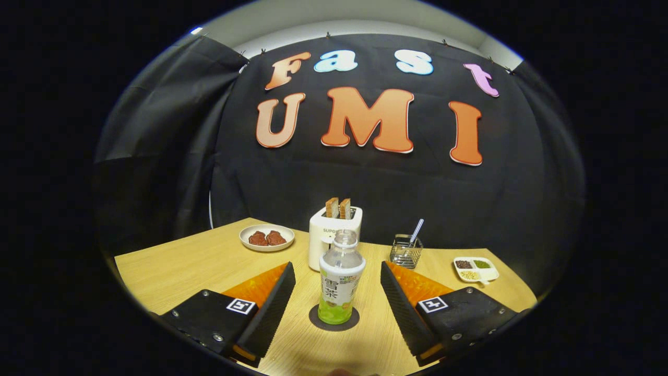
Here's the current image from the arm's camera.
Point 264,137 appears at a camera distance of 0.698 metres.
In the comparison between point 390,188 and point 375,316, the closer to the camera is point 375,316.
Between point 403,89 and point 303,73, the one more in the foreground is point 403,89.
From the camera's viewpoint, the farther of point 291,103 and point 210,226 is point 210,226.
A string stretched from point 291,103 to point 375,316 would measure 0.850 metres.
